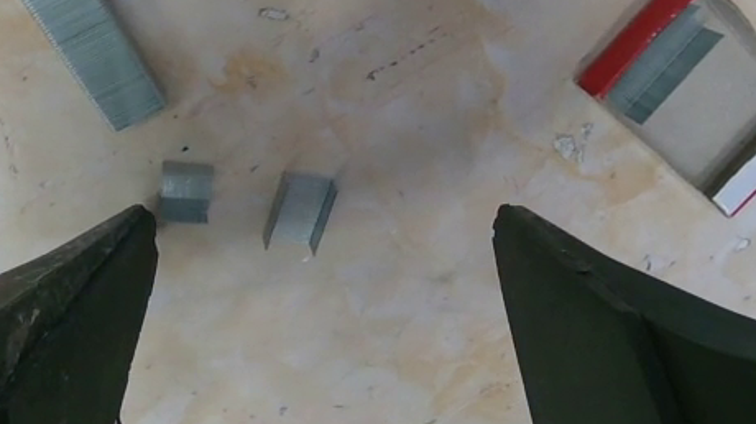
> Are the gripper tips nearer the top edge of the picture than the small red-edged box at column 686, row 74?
No.
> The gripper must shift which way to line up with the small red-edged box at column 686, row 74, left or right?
I'd say right.
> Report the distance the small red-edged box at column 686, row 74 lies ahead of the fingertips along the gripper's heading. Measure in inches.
1.3in or so.
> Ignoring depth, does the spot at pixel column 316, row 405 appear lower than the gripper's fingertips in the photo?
Yes.
